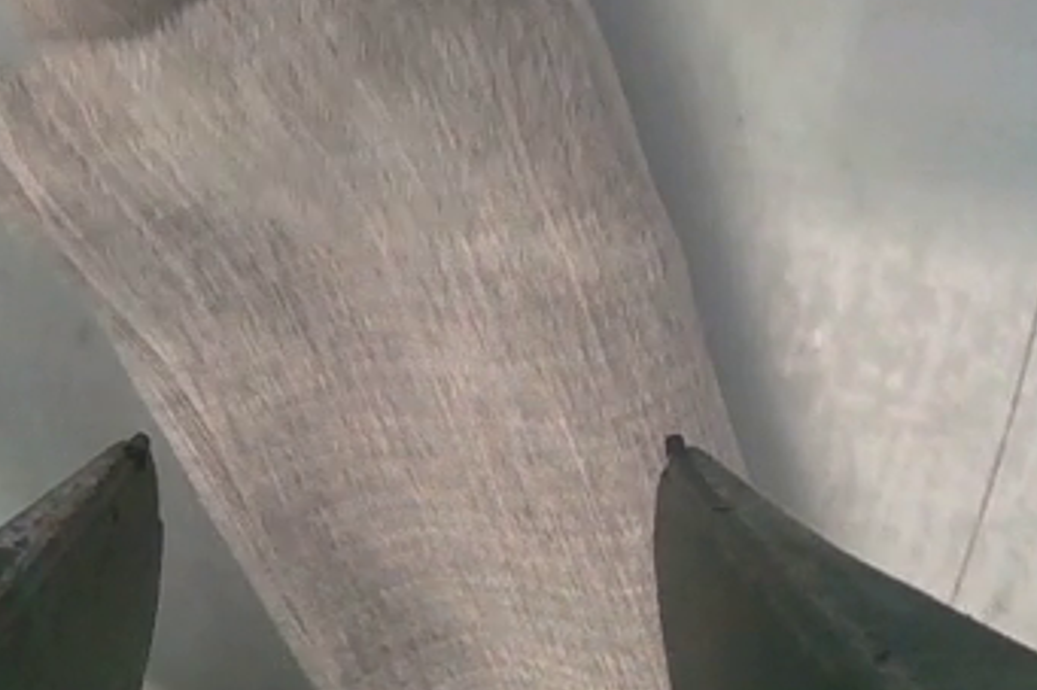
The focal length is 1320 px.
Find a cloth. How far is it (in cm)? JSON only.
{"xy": [305, 120], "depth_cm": 15.6}
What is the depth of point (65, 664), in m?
0.107
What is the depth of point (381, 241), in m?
0.166
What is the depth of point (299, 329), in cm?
17.6
